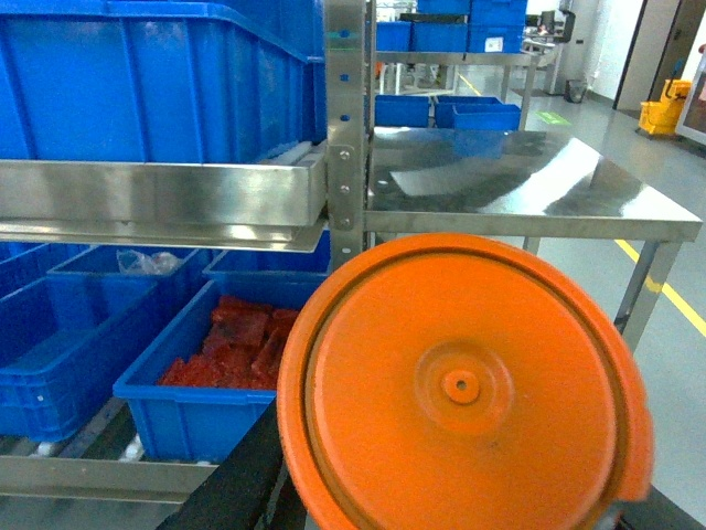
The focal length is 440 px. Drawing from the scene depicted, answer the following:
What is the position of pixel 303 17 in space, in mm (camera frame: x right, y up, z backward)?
(-111, 503, -857)

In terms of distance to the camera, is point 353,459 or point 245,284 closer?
point 353,459

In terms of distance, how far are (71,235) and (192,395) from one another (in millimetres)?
331

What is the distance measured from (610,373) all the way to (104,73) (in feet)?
1.770

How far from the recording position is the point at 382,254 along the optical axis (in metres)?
0.068

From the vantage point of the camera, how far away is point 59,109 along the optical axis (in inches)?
18.57

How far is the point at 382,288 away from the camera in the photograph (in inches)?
2.63

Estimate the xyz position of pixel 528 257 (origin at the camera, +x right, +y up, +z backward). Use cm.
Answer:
(2.5, 0.3, -6.7)

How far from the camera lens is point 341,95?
563 millimetres

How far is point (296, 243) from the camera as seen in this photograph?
1.793 feet

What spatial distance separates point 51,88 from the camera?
46.3cm

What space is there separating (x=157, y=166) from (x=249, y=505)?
48.4cm

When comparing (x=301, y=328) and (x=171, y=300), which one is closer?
(x=301, y=328)

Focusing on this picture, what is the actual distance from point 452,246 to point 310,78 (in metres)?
0.931

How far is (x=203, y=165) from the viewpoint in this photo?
47.7 cm

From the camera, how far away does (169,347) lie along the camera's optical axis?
0.910 m

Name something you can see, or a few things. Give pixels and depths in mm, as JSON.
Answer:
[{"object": "round orange cap", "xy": [463, 388], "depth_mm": 66}, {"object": "tabletop", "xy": [520, 183], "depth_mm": 865}]

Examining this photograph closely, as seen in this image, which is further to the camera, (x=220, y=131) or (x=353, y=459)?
(x=220, y=131)
